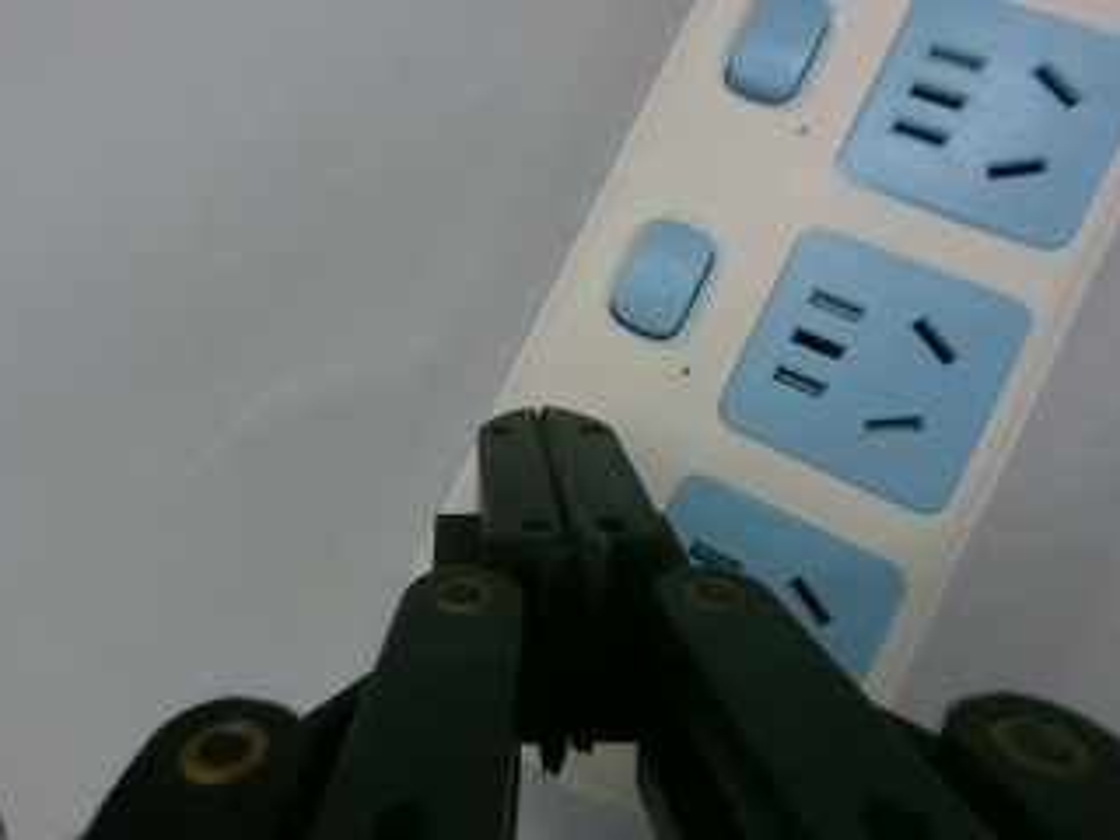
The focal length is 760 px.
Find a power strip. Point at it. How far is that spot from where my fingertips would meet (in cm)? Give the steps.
Where the fingertips would meet: at (544, 471), depth ≈ 11.4 cm
Power strip: at (862, 334), depth ≈ 11.2 cm
Forward = object depth − fingertip depth = 11.2 − 11.4 = -0.2 cm
Right of the fingertips ≈ 4.7 cm
Down from the fingertips ≈ -2.0 cm
Total distance = √(forward² + right² + down²) = √((-0.2)² + 4.7² + (-2.0)²) = 5.1 cm
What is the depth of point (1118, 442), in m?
0.129
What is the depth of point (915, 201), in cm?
11.3
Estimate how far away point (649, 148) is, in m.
0.122
